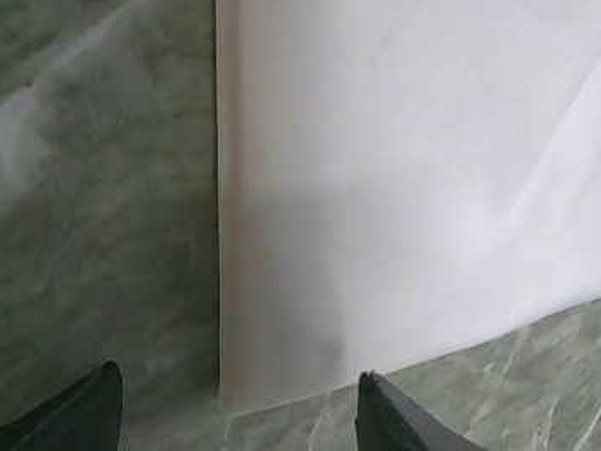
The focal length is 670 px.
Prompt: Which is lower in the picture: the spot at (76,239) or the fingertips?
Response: the fingertips

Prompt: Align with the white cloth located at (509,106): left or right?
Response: right

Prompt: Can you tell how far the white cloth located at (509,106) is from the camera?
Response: 170 mm

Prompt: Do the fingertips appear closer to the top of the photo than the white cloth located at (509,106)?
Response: no

